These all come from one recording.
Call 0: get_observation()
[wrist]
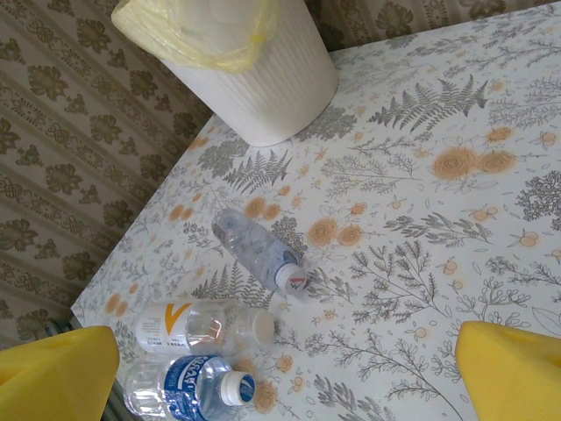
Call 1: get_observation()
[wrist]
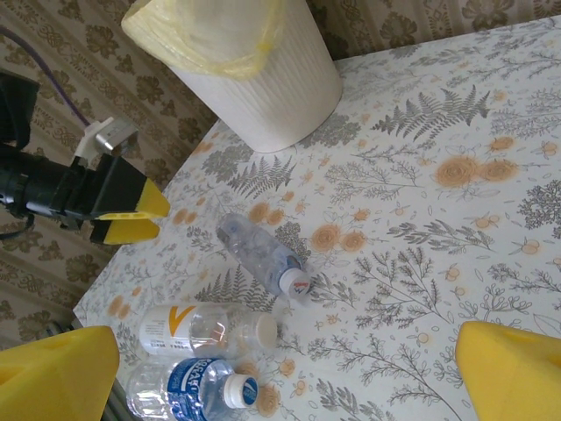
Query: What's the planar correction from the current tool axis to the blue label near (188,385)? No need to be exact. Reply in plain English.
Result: You'd go 9 cm to the left and 23 cm down.
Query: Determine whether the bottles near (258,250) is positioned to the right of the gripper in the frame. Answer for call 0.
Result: no
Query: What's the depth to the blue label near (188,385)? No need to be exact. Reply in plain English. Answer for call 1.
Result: That's 34 cm.
